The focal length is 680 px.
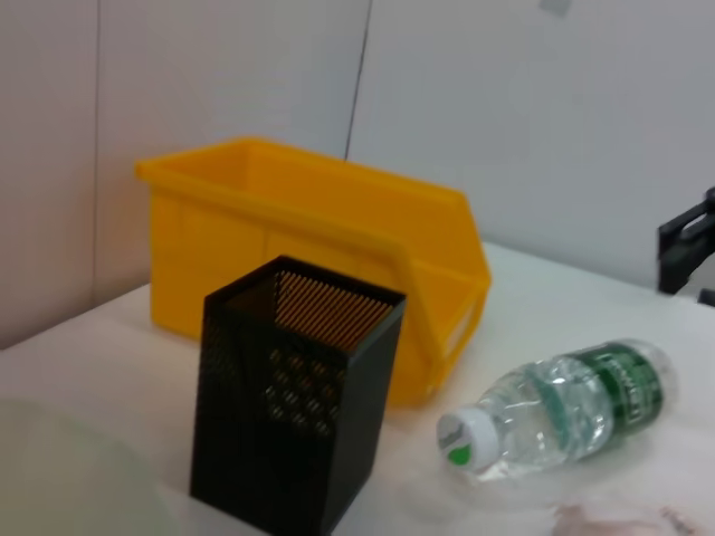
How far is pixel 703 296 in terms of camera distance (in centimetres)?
73.5

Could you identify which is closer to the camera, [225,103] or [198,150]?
[198,150]

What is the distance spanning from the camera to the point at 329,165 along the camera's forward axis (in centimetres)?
51.7

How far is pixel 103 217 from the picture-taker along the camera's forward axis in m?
0.485

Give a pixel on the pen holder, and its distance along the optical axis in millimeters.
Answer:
(296, 414), 291 millimeters

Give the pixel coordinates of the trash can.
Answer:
(314, 257)

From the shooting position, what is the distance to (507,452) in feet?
1.214

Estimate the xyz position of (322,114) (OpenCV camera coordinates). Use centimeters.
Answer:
(-3.0, -17.0, 73.9)

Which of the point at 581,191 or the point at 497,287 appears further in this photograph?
the point at 581,191

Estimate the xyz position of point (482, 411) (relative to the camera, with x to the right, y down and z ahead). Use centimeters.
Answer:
(7.0, 7.4, 36.0)

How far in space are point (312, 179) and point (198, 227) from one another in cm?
12.6

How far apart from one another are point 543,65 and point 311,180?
0.331 meters

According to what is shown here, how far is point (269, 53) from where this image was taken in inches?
24.08

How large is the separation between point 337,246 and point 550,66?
43.4 cm

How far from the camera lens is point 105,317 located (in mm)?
477

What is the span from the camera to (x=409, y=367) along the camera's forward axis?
395 mm

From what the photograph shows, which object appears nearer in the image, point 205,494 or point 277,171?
point 205,494

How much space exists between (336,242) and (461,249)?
13.7 centimetres

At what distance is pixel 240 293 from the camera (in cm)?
32.1
